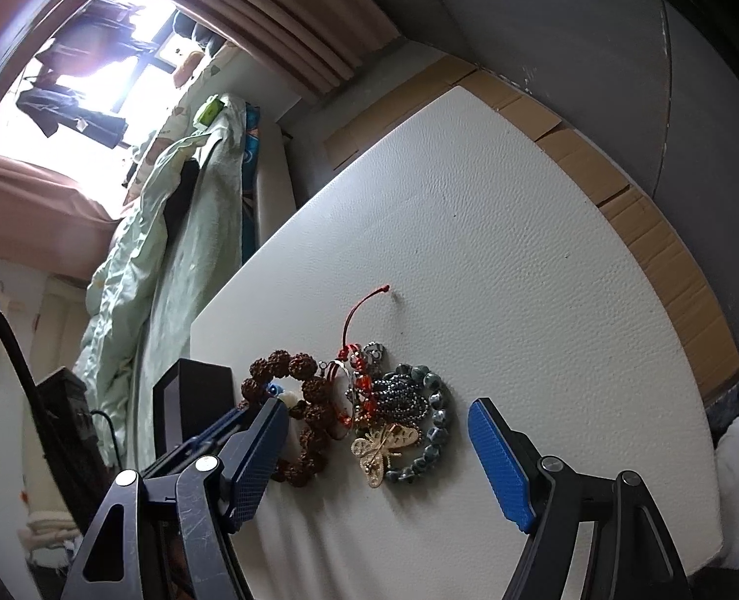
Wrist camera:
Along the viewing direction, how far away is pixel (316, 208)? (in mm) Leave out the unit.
265

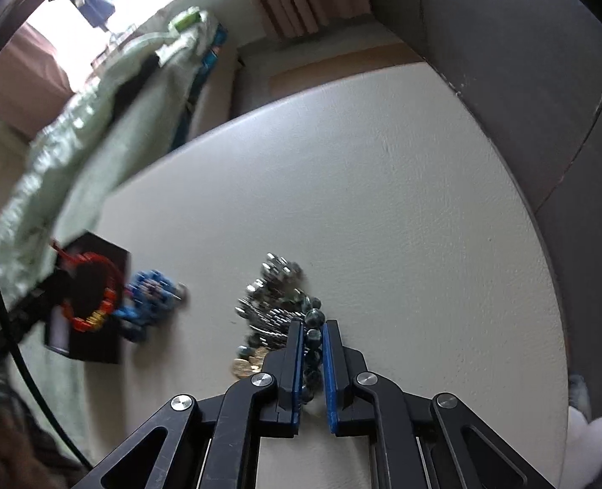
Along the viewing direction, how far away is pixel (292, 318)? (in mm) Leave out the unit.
136

